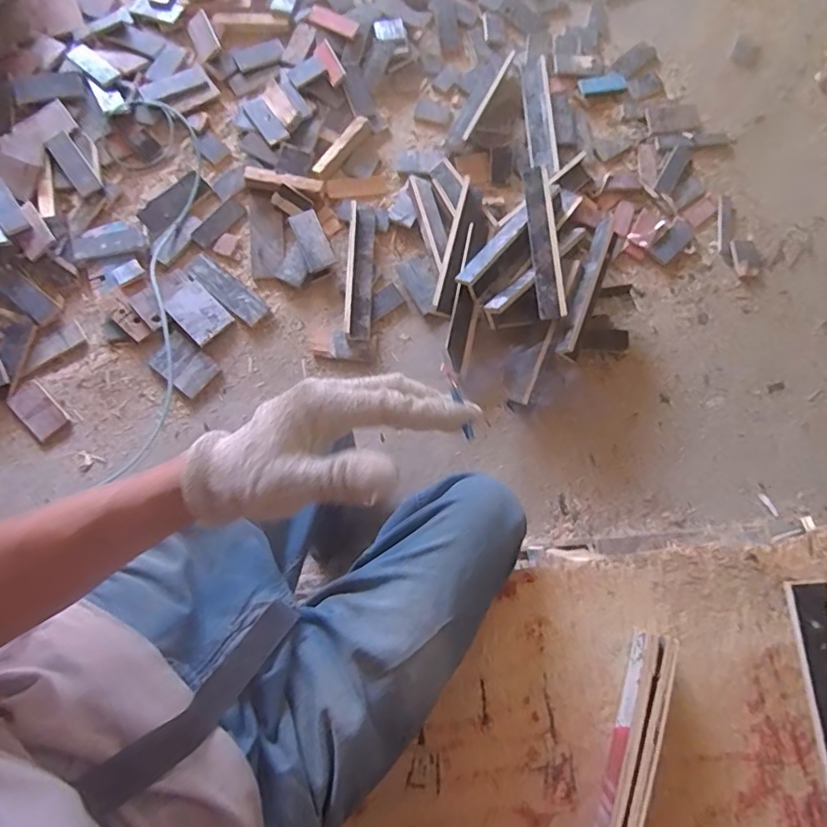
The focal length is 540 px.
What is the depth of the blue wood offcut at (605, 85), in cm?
154.7
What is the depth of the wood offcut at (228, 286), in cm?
138.6
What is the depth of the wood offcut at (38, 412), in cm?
134.4
